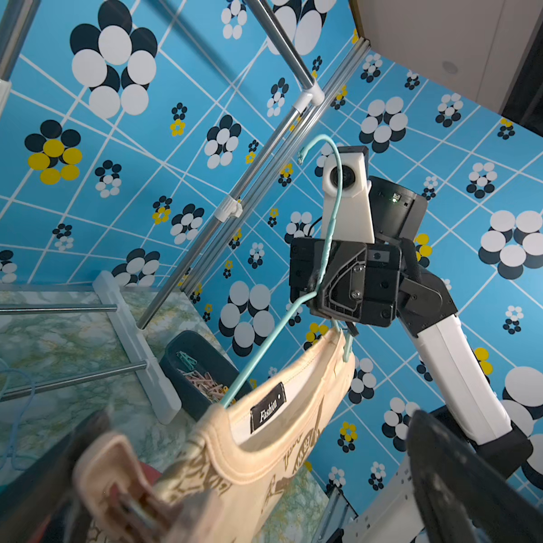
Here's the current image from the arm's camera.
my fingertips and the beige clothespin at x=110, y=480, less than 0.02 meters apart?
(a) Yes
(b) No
b
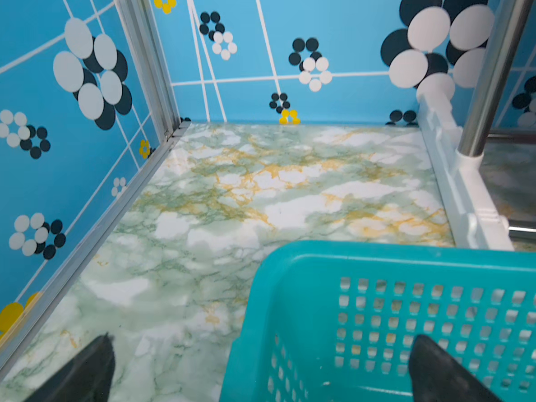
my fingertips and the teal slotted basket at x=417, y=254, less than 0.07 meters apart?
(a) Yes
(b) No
b
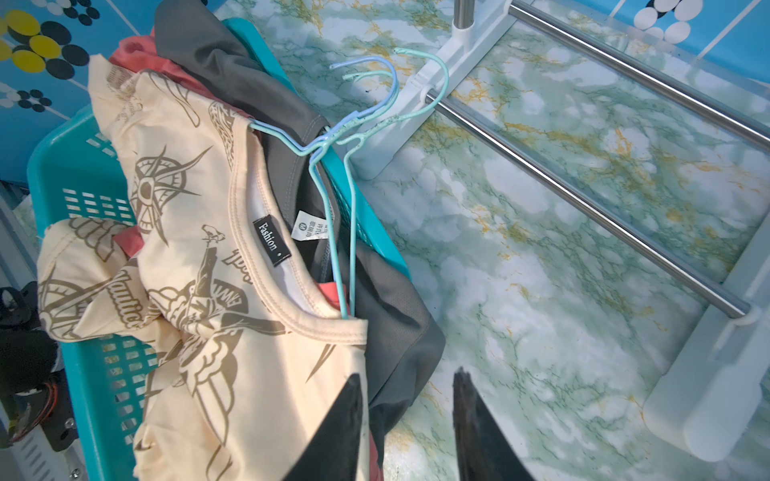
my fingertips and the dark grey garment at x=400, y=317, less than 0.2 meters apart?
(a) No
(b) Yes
b
